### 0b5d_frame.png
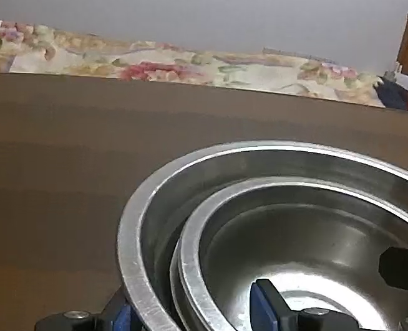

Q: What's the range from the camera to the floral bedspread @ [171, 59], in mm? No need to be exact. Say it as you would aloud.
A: One thousand four hundred twenty-seven millimetres.
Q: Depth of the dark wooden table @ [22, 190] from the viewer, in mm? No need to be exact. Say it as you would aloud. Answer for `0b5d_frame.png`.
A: Three hundred three millimetres.
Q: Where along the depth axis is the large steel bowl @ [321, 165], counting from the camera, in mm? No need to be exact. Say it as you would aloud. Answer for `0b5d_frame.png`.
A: Two hundred twenty-nine millimetres.
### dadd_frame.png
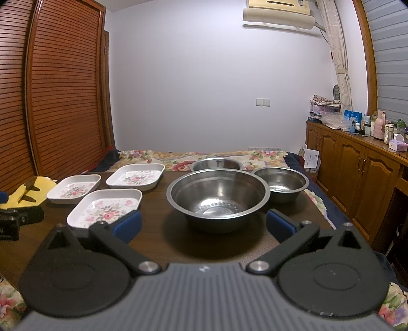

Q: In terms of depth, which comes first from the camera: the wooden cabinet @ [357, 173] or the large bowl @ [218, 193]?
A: The large bowl.
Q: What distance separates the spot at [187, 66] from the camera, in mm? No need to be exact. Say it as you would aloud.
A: One thousand nine hundred forty-six millimetres.
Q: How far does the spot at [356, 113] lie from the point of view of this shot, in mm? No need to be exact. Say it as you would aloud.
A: One thousand three hundred sixty-two millimetres.
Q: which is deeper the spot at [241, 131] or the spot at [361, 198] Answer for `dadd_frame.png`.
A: The spot at [241, 131].
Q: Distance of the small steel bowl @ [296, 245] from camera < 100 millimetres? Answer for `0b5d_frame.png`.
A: No.
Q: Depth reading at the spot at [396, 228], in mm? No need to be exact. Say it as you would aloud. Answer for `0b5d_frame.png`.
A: Two hundred eighteen millimetres.
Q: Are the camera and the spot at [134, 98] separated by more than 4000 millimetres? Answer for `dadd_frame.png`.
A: No.
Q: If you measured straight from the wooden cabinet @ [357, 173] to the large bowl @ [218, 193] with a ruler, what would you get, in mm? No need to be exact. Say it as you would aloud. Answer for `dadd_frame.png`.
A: One thousand three hundred fifty-five millimetres.
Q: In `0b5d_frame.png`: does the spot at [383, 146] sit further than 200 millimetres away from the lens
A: Yes.
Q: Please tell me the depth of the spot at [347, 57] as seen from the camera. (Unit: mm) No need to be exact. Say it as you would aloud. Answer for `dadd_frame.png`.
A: One thousand three hundred fifty-nine millimetres.
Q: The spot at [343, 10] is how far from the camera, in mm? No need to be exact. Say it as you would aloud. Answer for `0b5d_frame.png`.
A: Two thousand two hundred two millimetres.
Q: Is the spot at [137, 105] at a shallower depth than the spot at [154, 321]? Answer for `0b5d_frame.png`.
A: No.
